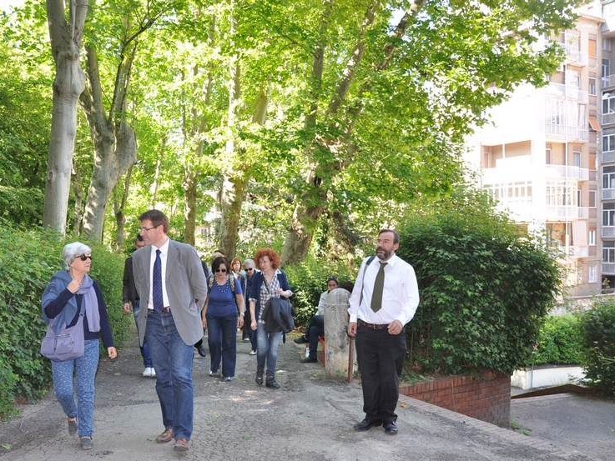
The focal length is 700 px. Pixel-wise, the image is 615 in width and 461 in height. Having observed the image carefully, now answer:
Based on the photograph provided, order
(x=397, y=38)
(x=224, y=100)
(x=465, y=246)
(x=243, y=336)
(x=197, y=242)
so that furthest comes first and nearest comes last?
(x=197, y=242) > (x=224, y=100) > (x=397, y=38) > (x=243, y=336) > (x=465, y=246)

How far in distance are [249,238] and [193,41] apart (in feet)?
53.5

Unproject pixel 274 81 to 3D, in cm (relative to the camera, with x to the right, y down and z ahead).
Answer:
(-105, -471, 2197)

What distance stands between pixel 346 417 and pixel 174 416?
241 cm

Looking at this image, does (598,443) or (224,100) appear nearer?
(598,443)

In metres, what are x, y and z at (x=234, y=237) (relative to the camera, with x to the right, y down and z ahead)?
(-2.60, 0.24, 24.69)

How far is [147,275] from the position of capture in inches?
254

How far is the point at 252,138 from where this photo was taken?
2015 centimetres

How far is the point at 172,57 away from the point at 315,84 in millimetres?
9776

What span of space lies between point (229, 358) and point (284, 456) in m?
3.96

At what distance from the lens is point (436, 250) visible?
11389 millimetres

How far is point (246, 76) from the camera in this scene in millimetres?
24332

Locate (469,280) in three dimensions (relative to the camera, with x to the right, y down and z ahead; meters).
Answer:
(2.57, 0.79, 11.11)

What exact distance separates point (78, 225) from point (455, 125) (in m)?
18.0

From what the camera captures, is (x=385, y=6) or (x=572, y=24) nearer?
(x=572, y=24)

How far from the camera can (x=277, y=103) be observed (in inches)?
1286

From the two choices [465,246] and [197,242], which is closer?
[465,246]

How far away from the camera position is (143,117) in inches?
1542

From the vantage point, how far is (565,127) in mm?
46961

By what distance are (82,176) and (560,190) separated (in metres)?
30.5

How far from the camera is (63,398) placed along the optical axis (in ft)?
20.9

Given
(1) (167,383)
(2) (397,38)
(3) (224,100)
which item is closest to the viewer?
(1) (167,383)

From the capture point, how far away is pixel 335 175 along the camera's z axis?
67.0ft
